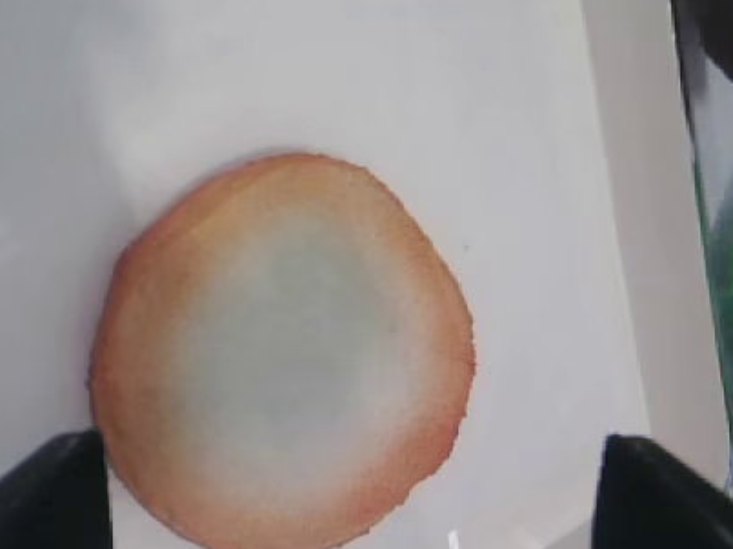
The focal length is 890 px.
point column 399, row 200 distance to camera (centimetres):
23
point column 581, row 91 distance from viewpoint (centimetres):
26
point column 642, row 140 distance from lens (centimetres):
26
point column 581, row 91 to point column 497, row 506 dist (centimetres):
12
far object point column 497, row 506 vs point column 215, row 515:
point column 497, row 506
point column 215, row 515 ↔ point column 684, row 208 distance (centimetres):
16
